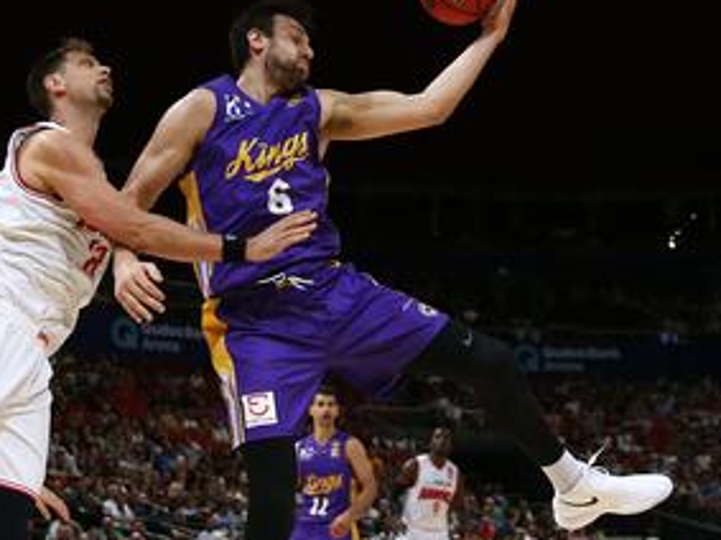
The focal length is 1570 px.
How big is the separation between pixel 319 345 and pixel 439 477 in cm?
1004

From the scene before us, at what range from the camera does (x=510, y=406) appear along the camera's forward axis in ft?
18.4

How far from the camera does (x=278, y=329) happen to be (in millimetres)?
5518

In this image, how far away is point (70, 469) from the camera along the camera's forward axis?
21.0 m

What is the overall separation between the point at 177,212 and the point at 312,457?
2456 cm

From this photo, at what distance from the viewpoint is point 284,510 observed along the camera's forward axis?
5388 mm

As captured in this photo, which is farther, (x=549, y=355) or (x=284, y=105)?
(x=549, y=355)

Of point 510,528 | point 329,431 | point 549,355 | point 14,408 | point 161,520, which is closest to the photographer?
point 14,408

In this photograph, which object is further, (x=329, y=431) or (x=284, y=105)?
(x=329, y=431)

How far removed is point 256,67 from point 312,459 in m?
6.80

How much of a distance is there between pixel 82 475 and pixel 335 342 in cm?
1708

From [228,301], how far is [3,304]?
2.56ft

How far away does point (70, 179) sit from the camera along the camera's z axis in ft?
17.7

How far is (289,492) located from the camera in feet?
17.7

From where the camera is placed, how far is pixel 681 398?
39.3m

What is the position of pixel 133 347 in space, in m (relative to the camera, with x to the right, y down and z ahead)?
(-4.63, 1.59, 32.20)

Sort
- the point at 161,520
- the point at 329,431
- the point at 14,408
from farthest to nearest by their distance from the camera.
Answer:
the point at 161,520, the point at 329,431, the point at 14,408

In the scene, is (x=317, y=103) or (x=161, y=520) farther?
(x=161, y=520)

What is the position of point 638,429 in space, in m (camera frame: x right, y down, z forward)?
(6.52, 3.74, 36.69)

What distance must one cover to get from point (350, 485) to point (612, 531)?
22.9 metres

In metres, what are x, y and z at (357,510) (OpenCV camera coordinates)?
(-0.02, 1.81, 11.83)

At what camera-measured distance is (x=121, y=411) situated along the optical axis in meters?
27.9

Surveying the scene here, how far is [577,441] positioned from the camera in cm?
3496
